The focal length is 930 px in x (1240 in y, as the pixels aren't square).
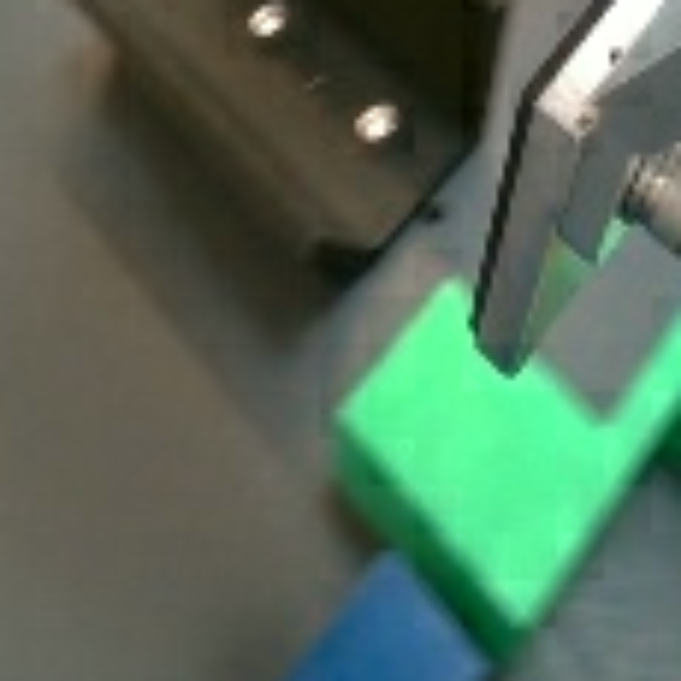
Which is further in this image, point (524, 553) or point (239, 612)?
point (239, 612)

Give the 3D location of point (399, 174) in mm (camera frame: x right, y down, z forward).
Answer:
(18, -40, 298)

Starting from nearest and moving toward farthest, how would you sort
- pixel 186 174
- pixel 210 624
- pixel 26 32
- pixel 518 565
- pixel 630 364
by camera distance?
pixel 518 565 → pixel 210 624 → pixel 630 364 → pixel 186 174 → pixel 26 32

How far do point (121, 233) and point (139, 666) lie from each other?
106 mm

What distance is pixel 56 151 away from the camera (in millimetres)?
305

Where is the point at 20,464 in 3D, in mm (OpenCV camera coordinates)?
(-92, 27, 261)

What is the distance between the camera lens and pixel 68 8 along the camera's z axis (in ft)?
1.085

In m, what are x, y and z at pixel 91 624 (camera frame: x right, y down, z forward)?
(-0.067, 0.057, 0.244)

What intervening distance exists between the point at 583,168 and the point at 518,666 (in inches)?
6.11

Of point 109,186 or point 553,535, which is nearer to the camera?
point 553,535

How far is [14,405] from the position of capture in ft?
0.879

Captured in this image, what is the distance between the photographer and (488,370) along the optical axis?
245mm

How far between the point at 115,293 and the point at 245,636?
9.2 centimetres

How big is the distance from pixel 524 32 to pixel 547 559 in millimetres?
163

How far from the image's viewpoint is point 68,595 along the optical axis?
24.7 cm

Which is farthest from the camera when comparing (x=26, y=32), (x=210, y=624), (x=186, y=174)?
(x=26, y=32)

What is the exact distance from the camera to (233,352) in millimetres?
278

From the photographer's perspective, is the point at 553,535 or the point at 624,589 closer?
the point at 553,535

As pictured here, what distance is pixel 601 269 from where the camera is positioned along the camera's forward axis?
29.5cm

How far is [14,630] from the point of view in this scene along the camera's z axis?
0.795 ft

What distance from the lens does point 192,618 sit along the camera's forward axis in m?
0.246

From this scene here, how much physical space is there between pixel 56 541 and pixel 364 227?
0.380 ft

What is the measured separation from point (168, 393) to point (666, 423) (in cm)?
13.7
